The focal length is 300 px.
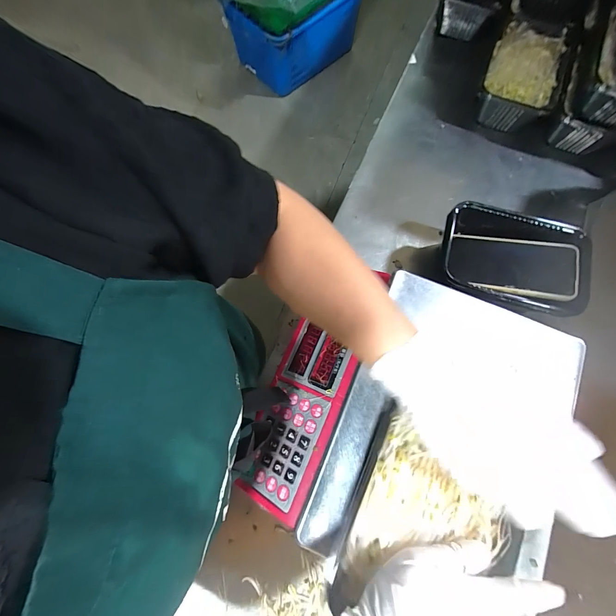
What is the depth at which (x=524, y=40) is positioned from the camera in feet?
1.577

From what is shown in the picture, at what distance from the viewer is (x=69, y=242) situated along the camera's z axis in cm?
13.8

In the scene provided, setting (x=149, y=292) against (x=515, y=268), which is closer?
(x=149, y=292)

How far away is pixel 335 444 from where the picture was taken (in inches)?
11.88

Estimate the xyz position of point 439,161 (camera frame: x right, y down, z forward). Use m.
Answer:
(0.224, -0.250, 0.511)

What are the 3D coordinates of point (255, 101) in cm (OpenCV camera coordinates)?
(-28.5, -111.3, 161.5)

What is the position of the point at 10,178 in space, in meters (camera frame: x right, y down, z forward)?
(-0.123, -0.054, 0.124)

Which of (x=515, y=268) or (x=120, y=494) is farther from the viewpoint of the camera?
(x=515, y=268)

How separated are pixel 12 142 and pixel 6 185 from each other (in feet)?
0.057

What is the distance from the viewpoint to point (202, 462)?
0.619 ft

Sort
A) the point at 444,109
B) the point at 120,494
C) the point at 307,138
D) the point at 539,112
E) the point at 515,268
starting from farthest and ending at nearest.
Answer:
the point at 307,138 → the point at 444,109 → the point at 539,112 → the point at 515,268 → the point at 120,494

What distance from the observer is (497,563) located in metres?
0.225

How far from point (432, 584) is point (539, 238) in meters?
0.414

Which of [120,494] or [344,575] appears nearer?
[120,494]

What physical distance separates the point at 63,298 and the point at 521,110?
0.638m

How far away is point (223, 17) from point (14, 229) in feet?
6.342

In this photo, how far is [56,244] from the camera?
135mm

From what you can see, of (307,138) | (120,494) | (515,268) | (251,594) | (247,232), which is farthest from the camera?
(307,138)

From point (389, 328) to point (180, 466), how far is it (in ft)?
0.541

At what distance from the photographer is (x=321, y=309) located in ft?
0.785

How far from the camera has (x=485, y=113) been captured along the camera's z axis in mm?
502

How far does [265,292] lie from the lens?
803mm

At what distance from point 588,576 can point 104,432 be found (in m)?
0.388
